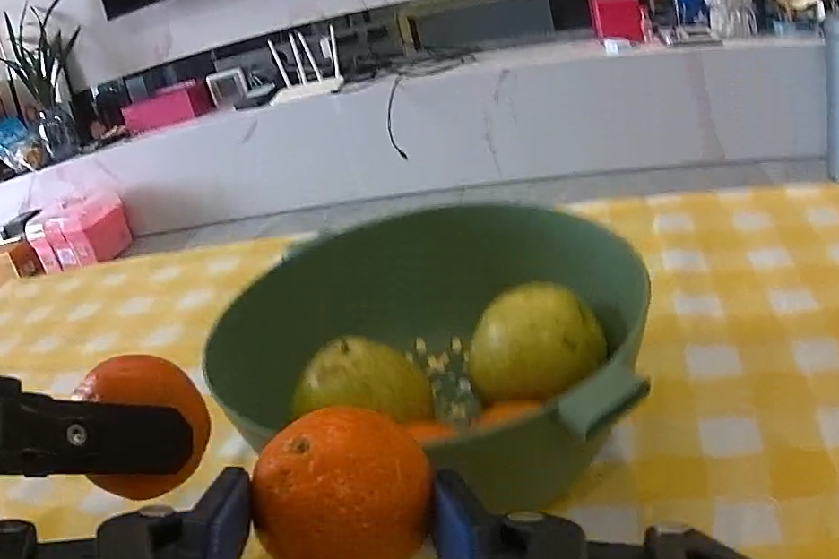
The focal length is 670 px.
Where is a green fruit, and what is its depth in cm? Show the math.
Location: (533, 341)
Edge pixels: (469, 374), (591, 313)
Size in the image = √((591 - 469)² + (374 - 313)²) = 136 px
Actual size ≈ 6.3 cm
Distance = focal length · actual size / size in the image = 670 · 6.3 / 136 = 31.0 cm
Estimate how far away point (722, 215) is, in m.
0.44
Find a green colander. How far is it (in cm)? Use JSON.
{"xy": [394, 281], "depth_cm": 37.5}
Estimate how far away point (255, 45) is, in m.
1.90
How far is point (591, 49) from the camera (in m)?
1.52
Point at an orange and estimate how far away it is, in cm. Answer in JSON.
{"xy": [344, 479], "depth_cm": 12.8}
